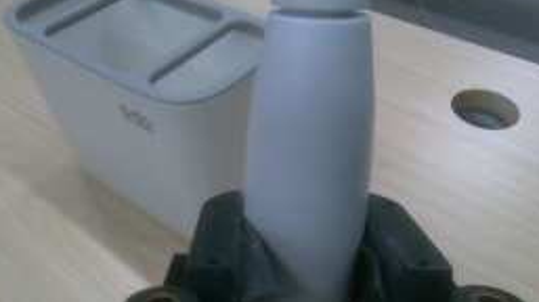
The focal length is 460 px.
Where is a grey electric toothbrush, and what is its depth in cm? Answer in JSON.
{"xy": [307, 143], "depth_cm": 7.9}
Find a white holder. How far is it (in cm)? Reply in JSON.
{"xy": [126, 80], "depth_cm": 19.7}
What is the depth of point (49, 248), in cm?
28.2
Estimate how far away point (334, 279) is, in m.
0.089
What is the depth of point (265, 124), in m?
0.082
